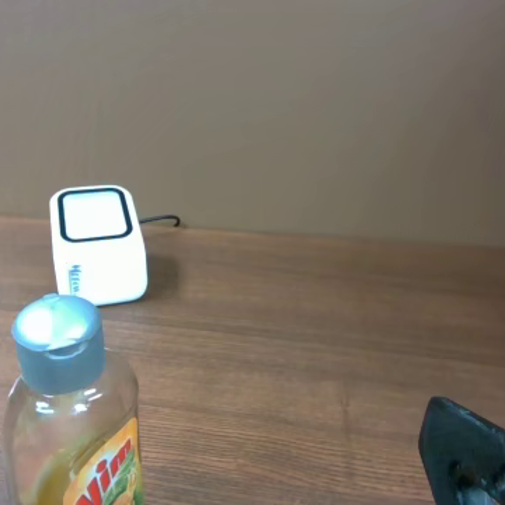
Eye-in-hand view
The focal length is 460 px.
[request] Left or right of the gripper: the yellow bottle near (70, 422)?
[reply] Left, no doubt.
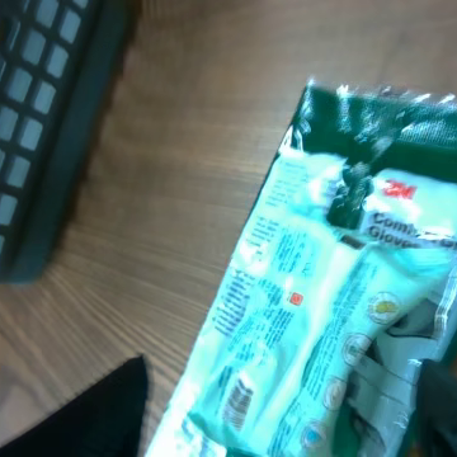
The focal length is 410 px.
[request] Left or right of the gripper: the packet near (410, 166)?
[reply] Right, no doubt.
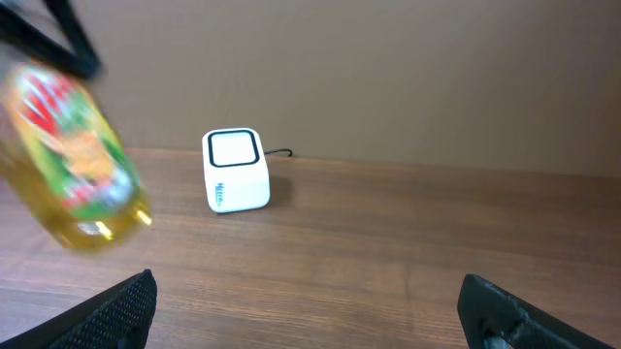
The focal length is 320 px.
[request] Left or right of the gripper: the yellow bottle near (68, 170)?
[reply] Left, no doubt.
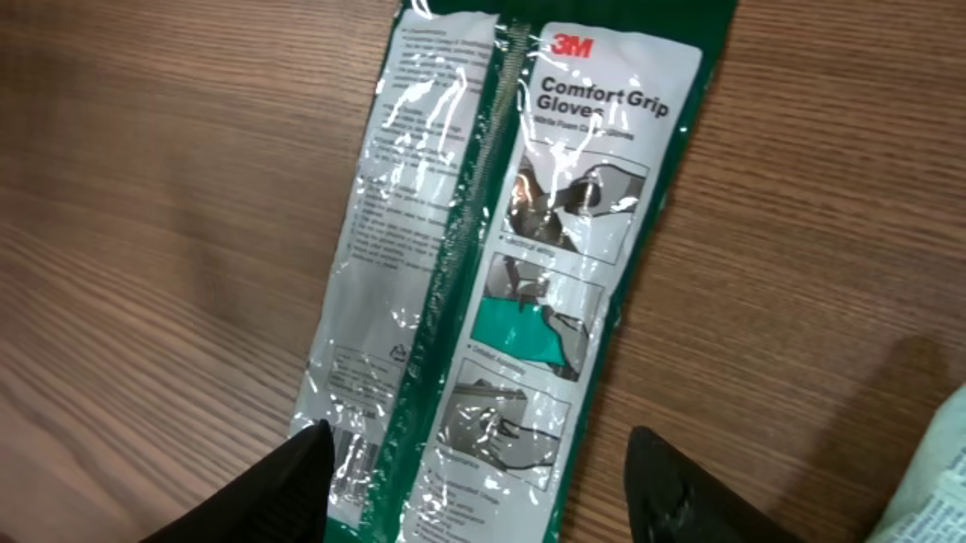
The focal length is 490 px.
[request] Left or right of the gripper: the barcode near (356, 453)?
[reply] Left, no doubt.
